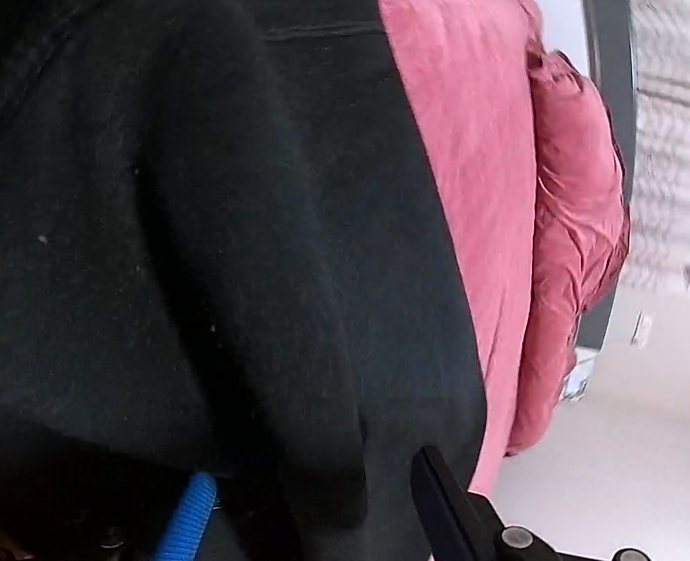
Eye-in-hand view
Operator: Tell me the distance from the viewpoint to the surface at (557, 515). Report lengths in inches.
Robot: 72.6 in
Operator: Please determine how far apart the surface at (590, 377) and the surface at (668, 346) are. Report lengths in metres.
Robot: 0.580 m
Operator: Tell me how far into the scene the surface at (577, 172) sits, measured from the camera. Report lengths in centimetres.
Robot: 97.4 cm
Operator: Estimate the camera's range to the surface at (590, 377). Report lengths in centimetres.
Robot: 231.4 cm
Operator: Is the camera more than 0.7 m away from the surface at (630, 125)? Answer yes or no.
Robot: Yes
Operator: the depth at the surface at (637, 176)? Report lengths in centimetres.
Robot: 151.9 cm
